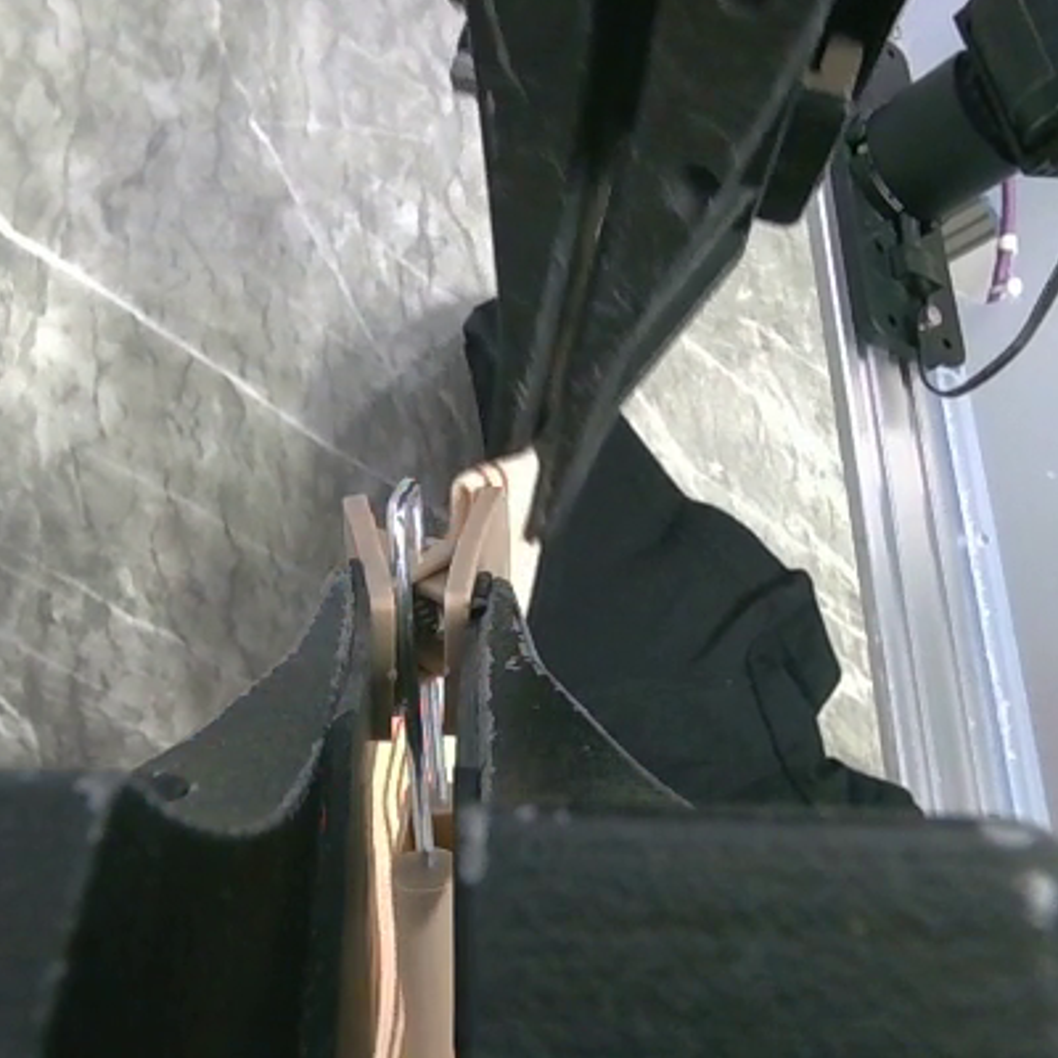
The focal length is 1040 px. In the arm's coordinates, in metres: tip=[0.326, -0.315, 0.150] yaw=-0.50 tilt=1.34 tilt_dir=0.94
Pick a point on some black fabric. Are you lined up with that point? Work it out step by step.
Black fabric: pixel (689, 641)
Going straight down, the gripper lands at: (186, 742)
Gap right in the picture ≈ 0.162 m
Gap up in the picture ≈ 0.050 m
Picture right, in the arm's axes = (cos(yaw), sin(yaw)) = (cos(-0.50), sin(-0.50)) = (0.878, -0.479)
Picture up, in the arm's axes = (-sin(yaw), cos(yaw)) = (0.479, 0.878)
Move = gap right · picture right + gap up · picture up = 0.162 · (0.878, -0.479) + 0.050 · (0.479, 0.878) = (0.166, -0.034) m
Target = tip + move = (0.326, -0.315) + (0.166, -0.034) = (0.492, -0.349) m
Distance to move = √(0.166² + (-0.034)²) = 0.169 m
Lined up (within 0.02 m)? 0.169 ≥ 0.02, so no
